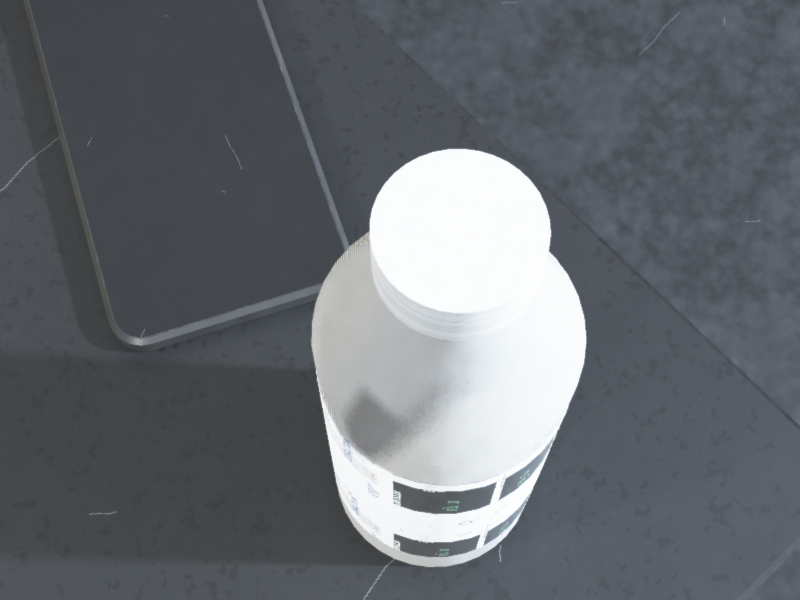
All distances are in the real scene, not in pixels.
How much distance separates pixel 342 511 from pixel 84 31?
177 millimetres

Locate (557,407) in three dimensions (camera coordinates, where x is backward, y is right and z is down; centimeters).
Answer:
(-24.0, 3.1, 2.1)

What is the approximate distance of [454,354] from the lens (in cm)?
21.7

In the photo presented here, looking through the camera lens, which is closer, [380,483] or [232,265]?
[380,483]

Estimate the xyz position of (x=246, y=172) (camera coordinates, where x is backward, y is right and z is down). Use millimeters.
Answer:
(-377, -47, -39)

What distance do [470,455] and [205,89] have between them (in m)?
0.20

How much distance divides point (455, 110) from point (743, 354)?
2.295 feet

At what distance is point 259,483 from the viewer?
0.35 m

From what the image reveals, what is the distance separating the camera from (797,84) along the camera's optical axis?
113.1 cm

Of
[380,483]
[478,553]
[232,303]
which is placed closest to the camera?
[380,483]

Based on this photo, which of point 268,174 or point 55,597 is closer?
point 55,597

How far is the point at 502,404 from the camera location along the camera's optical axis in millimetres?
229

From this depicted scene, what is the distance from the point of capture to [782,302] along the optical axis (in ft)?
3.44

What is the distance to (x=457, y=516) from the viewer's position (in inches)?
11.03

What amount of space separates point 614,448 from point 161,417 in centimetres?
13.1

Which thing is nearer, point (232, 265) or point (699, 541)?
point (699, 541)

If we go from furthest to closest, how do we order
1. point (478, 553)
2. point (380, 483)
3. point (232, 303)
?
point (232, 303) → point (478, 553) → point (380, 483)

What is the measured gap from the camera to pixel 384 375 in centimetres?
22.7

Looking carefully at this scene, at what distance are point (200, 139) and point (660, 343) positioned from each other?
0.15 metres

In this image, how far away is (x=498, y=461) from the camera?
242 mm

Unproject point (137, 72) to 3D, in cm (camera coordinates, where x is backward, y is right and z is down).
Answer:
(-39.1, -8.4, -7.2)

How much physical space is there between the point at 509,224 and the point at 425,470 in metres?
0.06

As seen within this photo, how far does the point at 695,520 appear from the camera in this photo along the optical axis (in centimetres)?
34.5
